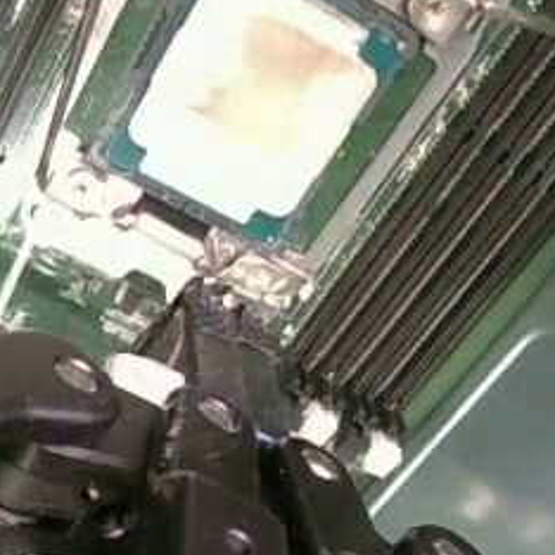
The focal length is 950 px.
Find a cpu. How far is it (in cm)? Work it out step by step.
Pixel: (269, 60)
Edge pixels: (169, 47), (336, 151)
Apparent size = √((336 - 169)² + (151 - 47)²) = 197 px
Physical size ≈ 4.3 cm
Distance from the camera = focal length · physical size / apparent size = 950 · 4.3 / 197 = 20.7 cm
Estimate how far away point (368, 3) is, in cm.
19.4
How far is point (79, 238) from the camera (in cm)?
21.8
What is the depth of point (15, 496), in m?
0.108
